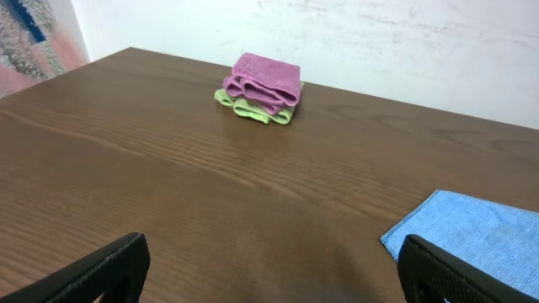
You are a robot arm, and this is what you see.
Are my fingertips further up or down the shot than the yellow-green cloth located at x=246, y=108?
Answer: Down.
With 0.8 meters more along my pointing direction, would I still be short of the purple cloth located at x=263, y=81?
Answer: No.
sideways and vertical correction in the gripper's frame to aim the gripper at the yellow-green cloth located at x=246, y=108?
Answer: Left 0.041 meters, then down 0.060 meters.
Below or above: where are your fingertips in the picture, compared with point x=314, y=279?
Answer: Above.
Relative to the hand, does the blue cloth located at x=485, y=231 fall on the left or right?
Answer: Right.
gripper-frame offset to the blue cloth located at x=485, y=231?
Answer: Right 0.247 meters, then down 0.147 meters, then forward 0.170 meters.
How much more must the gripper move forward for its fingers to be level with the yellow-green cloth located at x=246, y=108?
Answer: 0.356 meters.
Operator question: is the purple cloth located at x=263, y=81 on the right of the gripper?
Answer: No.
